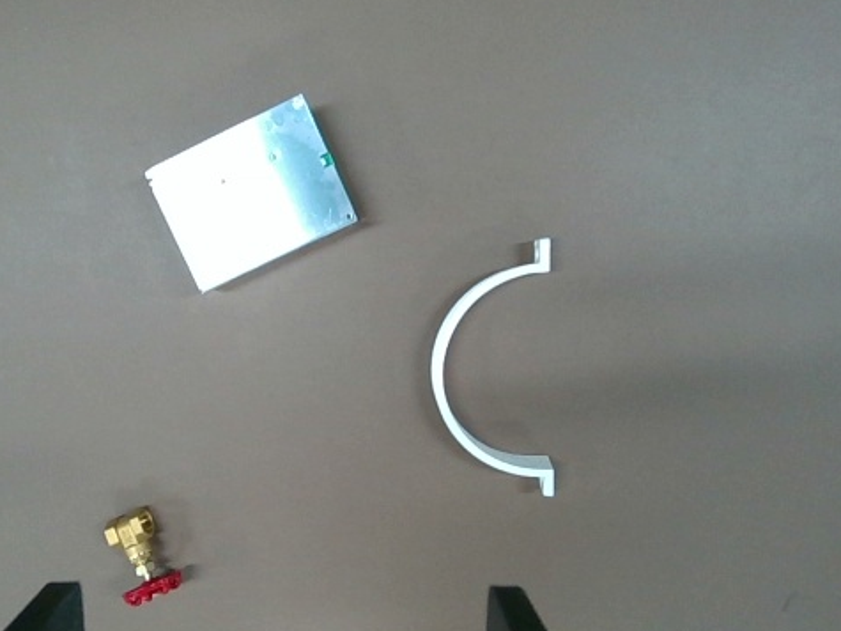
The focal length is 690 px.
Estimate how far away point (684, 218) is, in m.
0.52
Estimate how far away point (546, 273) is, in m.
0.53
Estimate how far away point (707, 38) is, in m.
0.50
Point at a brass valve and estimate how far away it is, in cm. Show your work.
Pixel: (138, 543)
Opposite edges: (122, 515), (157, 594)
Size in the image = √((157 - 122)² + (594 - 515)²) = 86 px
Physical size ≈ 7.2 cm
Distance from the camera = focal length × physical size / size in the image = 690 × 7.2 / 86 = 57.8 cm
